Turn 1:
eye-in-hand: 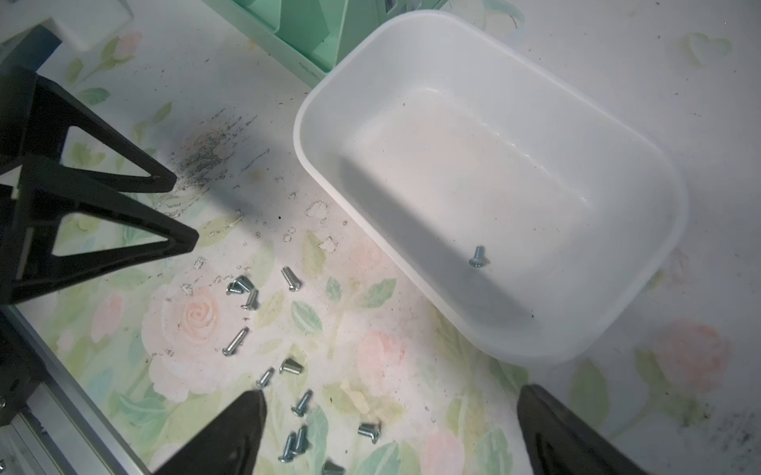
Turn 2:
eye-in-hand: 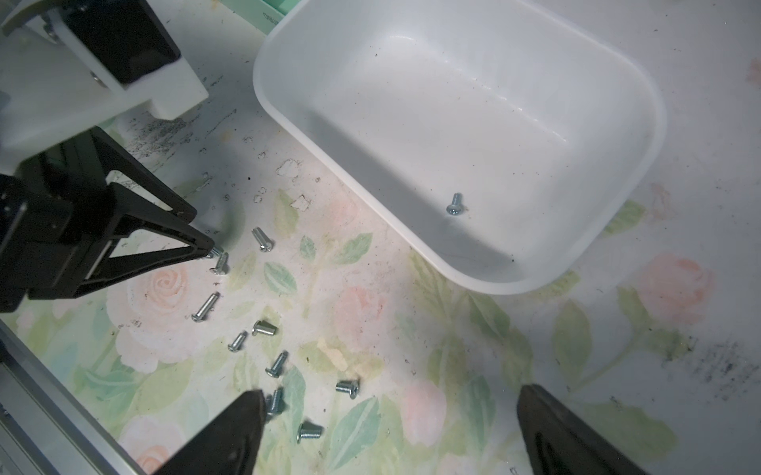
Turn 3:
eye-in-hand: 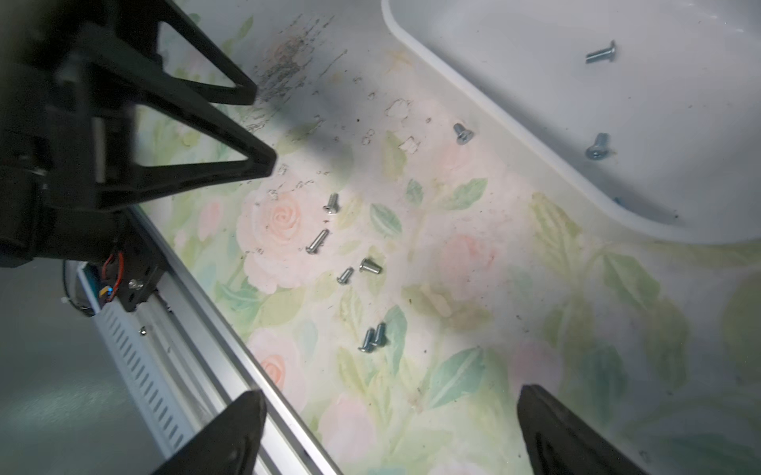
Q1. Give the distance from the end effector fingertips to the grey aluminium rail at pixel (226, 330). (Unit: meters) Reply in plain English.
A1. 0.237 m from the fingertips.

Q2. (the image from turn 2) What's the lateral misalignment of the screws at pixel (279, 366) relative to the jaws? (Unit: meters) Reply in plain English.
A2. About 0.081 m to the left, I think.

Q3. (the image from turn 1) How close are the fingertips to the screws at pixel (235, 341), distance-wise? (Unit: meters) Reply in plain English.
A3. About 0.195 m.

